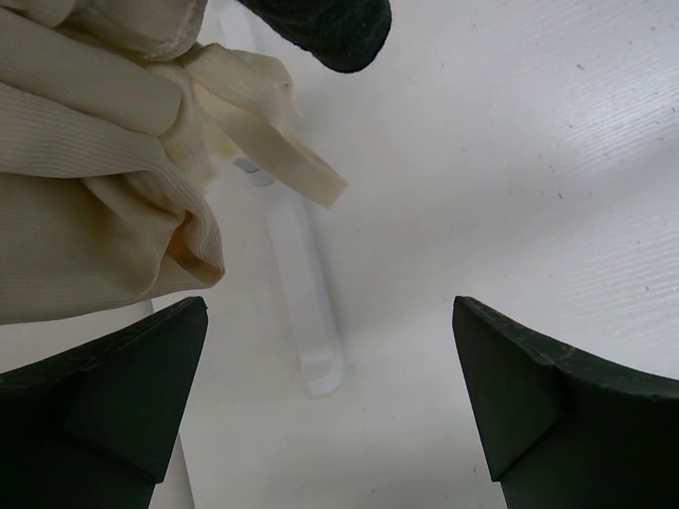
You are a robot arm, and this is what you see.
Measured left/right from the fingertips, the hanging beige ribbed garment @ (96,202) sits 6 cm left.
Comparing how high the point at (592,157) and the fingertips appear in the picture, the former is higher.
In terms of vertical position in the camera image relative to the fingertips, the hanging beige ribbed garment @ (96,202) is further up.
